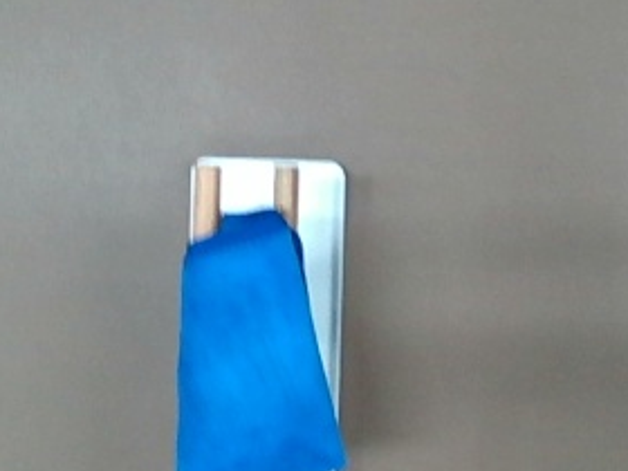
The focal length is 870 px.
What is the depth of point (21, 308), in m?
0.620
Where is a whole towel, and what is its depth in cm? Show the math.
Location: (256, 431)
Edges: (178, 368), (321, 368)
Size in pixels = 321 - 178 = 143 px
Real size ≈ 8.0 cm
Depth = focal length × real size / size in pixels = 870 × 8.0 / 143 = 48.7 cm
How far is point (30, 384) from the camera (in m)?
0.622
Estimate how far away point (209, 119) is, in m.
0.613
